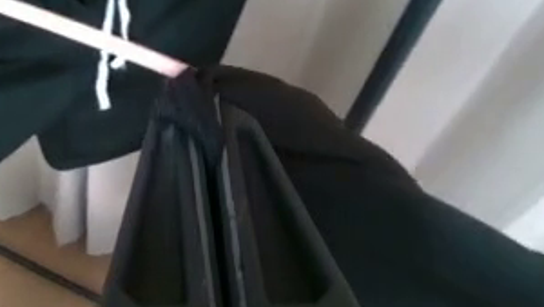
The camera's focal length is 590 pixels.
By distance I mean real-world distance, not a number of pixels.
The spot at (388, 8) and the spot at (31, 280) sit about 97.2 centimeters from each other.
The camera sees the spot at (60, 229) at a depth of 123.7 centimeters.
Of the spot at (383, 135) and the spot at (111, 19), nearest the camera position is the spot at (111, 19).
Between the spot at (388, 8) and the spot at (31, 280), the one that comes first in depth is the spot at (388, 8).
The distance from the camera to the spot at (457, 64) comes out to 71.9 centimeters.
